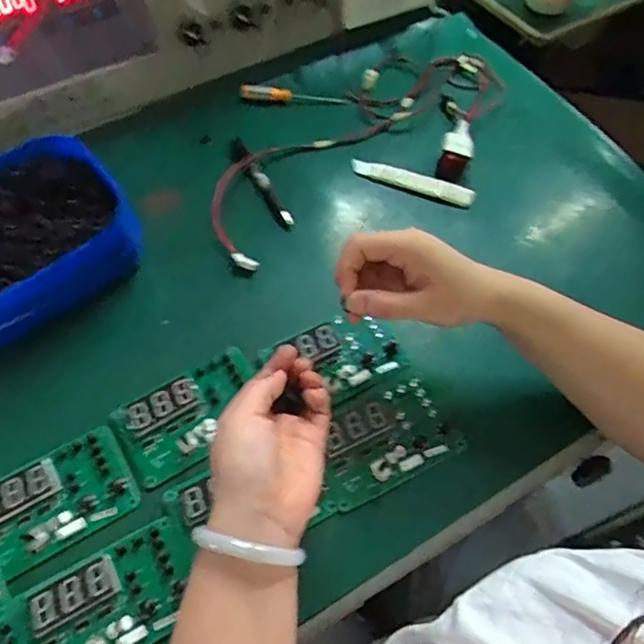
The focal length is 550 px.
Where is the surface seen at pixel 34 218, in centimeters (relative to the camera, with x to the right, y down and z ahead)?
(-27.5, -9.9, 52.2)

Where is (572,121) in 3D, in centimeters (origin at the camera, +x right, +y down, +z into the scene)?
(29.1, -23.3, 63.6)

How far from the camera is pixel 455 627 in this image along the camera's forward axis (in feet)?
1.059

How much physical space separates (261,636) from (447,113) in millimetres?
585

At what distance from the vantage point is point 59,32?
1.789ft

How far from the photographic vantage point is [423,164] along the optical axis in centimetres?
60.3

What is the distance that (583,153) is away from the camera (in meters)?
0.625

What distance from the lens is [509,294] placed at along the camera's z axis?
1.320 feet

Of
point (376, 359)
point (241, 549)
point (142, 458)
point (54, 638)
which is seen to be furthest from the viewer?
point (376, 359)

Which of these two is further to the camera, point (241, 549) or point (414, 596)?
point (414, 596)

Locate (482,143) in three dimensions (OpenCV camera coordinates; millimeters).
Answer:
(190, -211, 646)

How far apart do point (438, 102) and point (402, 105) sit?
0.046 metres

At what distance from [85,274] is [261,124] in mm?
315

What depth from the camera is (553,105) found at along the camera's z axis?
0.634 metres

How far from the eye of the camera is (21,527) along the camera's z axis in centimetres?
42.1

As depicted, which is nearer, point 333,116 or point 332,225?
point 332,225

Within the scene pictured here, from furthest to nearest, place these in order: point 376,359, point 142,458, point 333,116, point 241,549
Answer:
point 333,116, point 376,359, point 142,458, point 241,549

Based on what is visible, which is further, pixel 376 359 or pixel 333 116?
pixel 333 116

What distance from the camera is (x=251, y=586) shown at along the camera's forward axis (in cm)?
30.6

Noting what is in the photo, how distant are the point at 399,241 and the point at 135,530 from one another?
0.987 feet

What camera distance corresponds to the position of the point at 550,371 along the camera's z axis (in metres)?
0.435

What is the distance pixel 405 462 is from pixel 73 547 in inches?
10.54

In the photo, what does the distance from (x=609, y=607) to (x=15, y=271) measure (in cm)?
51.2
